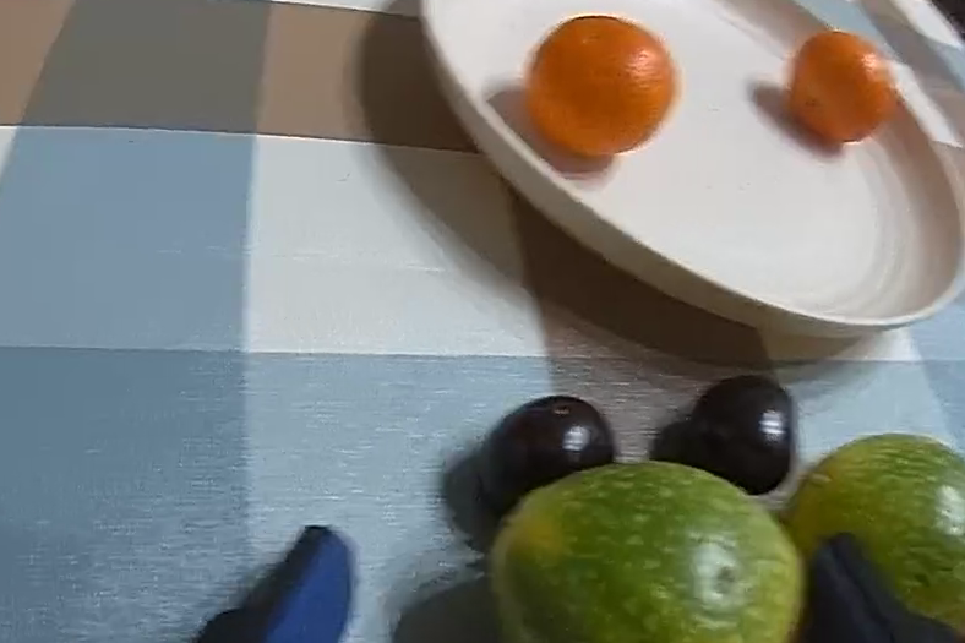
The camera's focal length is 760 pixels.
**Question:** If the white plate at (731, 211) swapped spots with whatever lies at the centre of the frame, would the centre item head left or right?
**Answer:** Right

**Question:** With the camera turning leftward, would whatever is at the centre of the current view leave the shot later or earlier than the big green fruit at (649, 592)?
**Answer:** Later

**Question:** Is the white plate at (731, 211) closer to the image's left edge than to its right edge?
**Answer:** No

